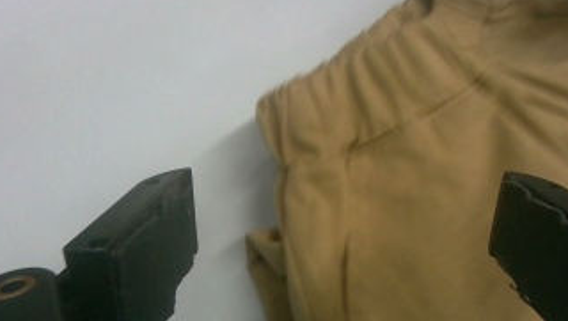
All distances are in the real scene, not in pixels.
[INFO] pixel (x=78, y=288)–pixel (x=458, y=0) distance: 25.1 centimeters
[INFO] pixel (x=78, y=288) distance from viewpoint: 6.7 centimeters
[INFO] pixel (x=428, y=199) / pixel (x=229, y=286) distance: 9.3 centimeters
